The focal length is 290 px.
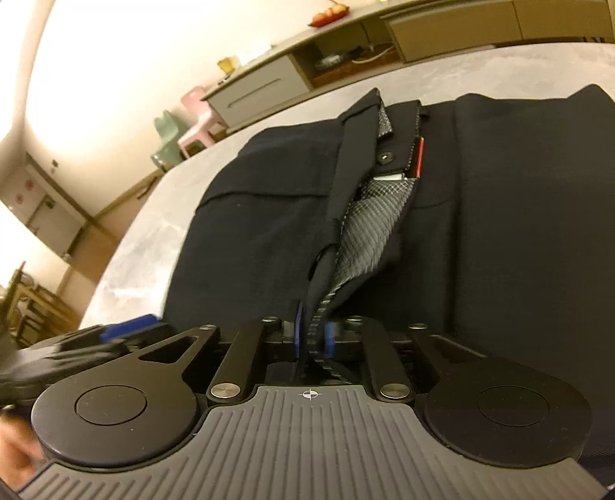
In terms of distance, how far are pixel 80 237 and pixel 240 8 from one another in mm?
4560

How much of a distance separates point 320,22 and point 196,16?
0.92 metres

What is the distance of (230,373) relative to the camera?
62 millimetres

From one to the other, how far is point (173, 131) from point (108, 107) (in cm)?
94.5

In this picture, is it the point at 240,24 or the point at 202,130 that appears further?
the point at 202,130

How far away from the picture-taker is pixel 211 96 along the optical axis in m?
1.55

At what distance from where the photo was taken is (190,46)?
156.4cm

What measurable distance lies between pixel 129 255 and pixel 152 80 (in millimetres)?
2247

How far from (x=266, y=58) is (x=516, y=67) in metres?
1.43

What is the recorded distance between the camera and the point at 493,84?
219 millimetres

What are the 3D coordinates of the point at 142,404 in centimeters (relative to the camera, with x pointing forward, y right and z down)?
(4.7, -3.8, 3.5)

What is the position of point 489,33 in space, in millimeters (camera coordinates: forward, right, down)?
(803, 759, -926)

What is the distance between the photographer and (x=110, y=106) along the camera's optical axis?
6.846ft

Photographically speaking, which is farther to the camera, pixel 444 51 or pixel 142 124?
pixel 142 124

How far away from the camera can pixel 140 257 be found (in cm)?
39.3

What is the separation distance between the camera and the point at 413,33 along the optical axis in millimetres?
943

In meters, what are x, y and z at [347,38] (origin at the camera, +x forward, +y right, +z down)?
(1.326, 0.186, -1.199)

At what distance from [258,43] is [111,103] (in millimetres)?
1746

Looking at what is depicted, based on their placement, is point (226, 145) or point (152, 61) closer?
point (226, 145)

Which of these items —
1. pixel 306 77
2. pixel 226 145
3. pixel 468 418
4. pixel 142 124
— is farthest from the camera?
pixel 142 124

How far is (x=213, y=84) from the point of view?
1.85 m

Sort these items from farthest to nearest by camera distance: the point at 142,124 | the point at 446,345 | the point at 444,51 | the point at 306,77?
the point at 142,124
the point at 306,77
the point at 444,51
the point at 446,345

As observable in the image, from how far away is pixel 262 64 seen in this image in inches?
51.54
